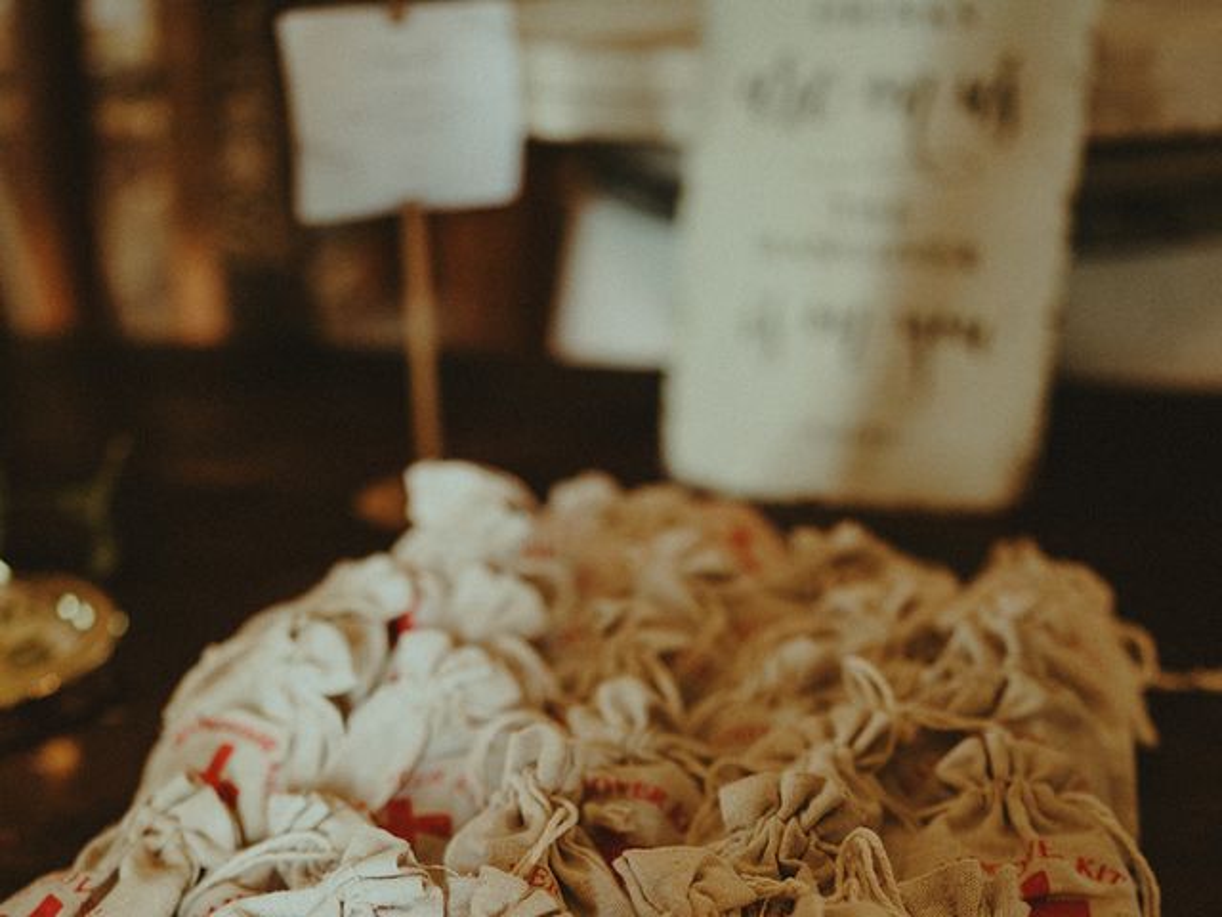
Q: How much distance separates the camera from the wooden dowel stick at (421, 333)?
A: Approximately 1006 mm.
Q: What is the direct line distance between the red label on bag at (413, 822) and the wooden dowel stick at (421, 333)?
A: Approximately 364 mm.
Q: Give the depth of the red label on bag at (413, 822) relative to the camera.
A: Approximately 724 mm.
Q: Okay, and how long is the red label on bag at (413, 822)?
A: Approximately 32 mm.
